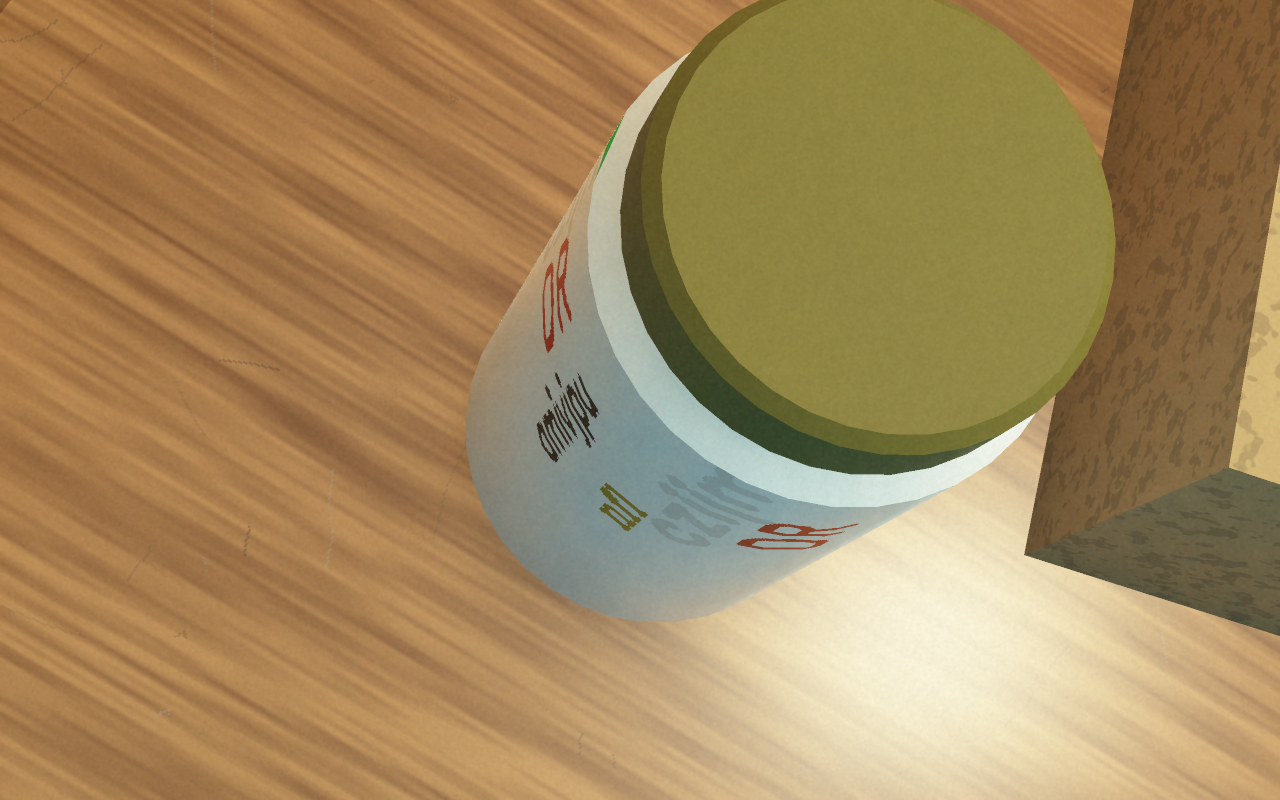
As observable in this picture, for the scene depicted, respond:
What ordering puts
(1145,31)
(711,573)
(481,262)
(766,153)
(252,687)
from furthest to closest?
(1145,31) > (481,262) > (252,687) > (711,573) > (766,153)

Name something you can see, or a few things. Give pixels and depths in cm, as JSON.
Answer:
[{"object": "jar", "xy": [790, 304], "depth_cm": 23.9}]

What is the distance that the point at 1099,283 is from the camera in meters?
0.250

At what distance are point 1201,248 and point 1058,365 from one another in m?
0.107

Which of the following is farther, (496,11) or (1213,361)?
(496,11)

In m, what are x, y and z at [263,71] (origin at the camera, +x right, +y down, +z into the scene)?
(-0.068, -0.059, 0.365)

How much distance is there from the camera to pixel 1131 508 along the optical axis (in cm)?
33.6

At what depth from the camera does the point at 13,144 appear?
35.1cm

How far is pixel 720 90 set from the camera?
244 mm

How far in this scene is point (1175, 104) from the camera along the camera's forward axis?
1.224 ft

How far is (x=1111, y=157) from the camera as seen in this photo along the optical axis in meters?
0.397

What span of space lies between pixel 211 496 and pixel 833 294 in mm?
144

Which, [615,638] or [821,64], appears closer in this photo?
[821,64]

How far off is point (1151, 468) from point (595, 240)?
0.122m

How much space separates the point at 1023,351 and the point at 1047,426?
14.3cm

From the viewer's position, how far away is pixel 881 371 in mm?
240

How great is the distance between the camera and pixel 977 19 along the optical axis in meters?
0.256

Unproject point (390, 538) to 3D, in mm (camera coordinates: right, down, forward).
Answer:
(-43, 24, 350)
